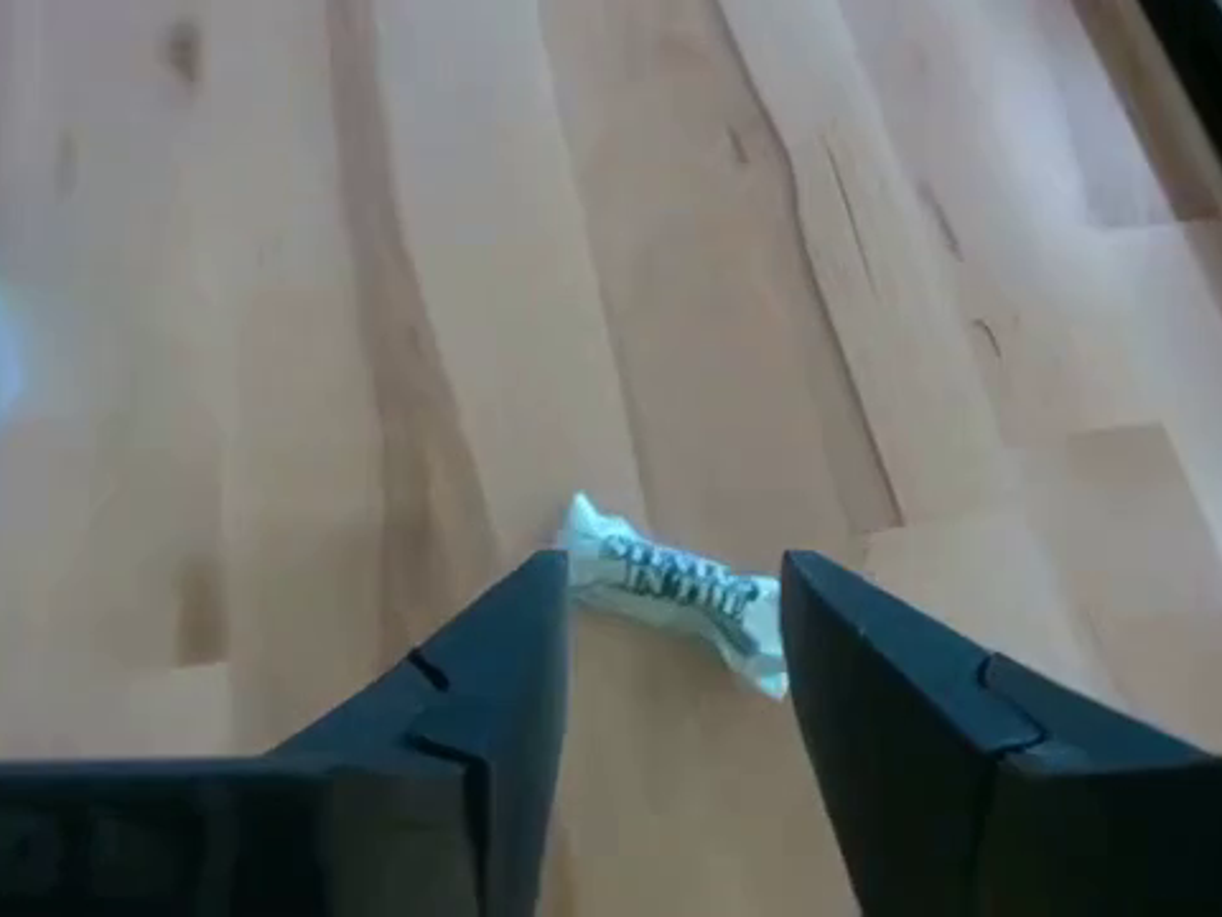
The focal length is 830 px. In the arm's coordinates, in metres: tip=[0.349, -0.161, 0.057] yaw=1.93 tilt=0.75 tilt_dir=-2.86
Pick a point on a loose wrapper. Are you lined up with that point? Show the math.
Loose wrapper: at (673, 592)
Spot straight below the gripper: (640, 670)
Error right in the image ~ 0.006 m
Error up in the image ~ 0.013 m
Image right, in the arm's axes = (cos(yaw), sin(yaw)) = (cos(1.93), sin(1.93)) = (-0.352, 0.936)
Image up, in the arm's axes = (-sin(yaw), cos(yaw)) = (-0.936, -0.352)
Move = error right * image right + error up * image up = 0.006 * (-0.352, 0.936) + 0.013 * (-0.936, -0.352) = (-0.014, 0.001) m
New position = tip + move = (0.349, -0.161) + (-0.014, 0.001) = (0.335, -0.160) m
Distance to move = sqrt((-0.014)**2 + 0.001**2) = 0.014 m
Lined up (within 0.02 m)? 0.014 < 0.02, so yes
